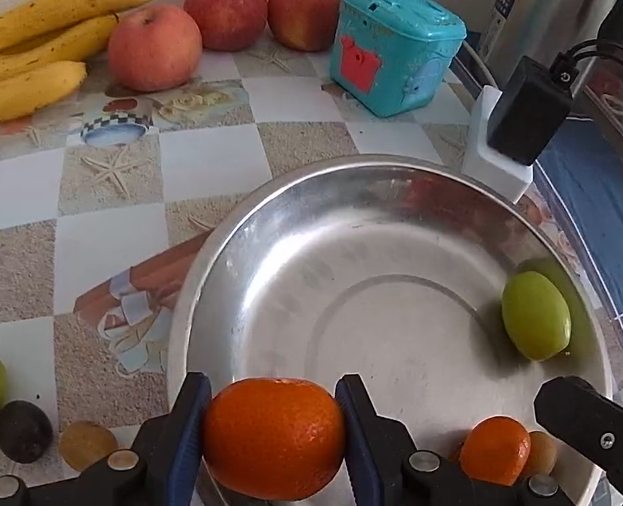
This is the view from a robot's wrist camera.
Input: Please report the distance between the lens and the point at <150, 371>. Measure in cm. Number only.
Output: 17.6
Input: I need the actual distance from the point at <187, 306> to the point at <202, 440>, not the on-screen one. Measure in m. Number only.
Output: 0.077
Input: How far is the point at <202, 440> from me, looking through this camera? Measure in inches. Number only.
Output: 3.7
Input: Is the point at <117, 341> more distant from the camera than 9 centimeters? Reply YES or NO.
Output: YES.
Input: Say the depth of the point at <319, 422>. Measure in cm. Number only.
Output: 9.5
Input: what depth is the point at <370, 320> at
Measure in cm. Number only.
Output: 21.2
